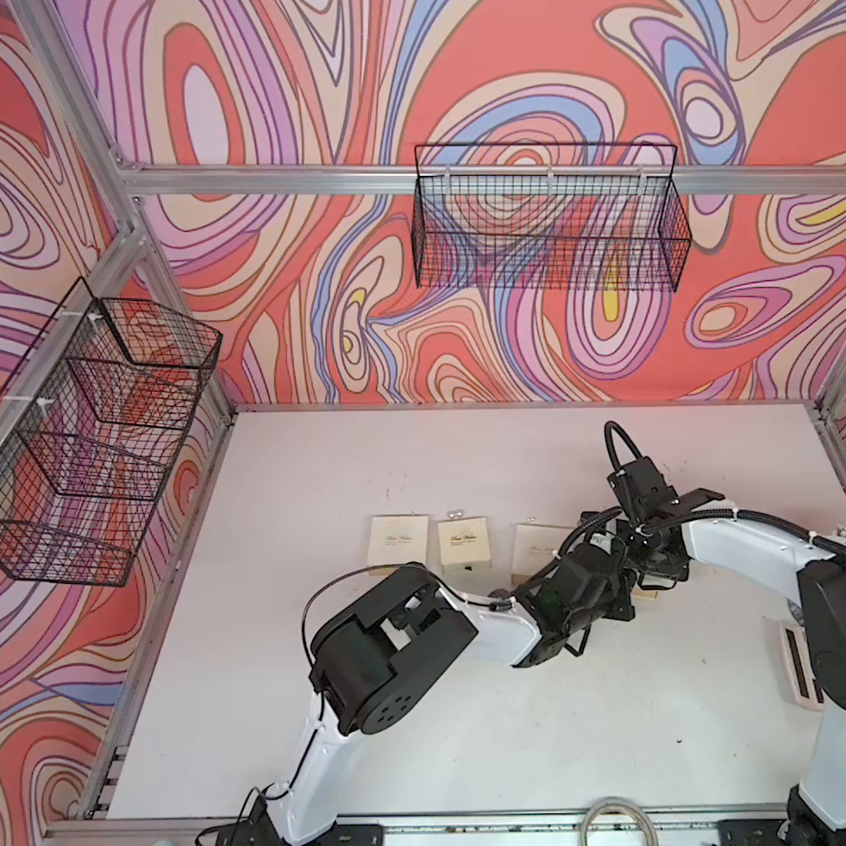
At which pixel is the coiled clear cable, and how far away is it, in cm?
(654, 838), 74.1 cm
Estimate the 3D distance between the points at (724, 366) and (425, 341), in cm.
56.7
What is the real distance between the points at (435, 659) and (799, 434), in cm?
94.2
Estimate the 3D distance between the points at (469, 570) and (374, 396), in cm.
44.6
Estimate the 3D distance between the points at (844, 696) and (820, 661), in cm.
3.2
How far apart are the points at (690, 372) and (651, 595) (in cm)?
47.5
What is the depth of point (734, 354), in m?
1.179
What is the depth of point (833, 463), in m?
1.168
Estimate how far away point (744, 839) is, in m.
0.753
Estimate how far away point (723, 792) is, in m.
0.795
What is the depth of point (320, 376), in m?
1.204
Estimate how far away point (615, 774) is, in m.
0.812
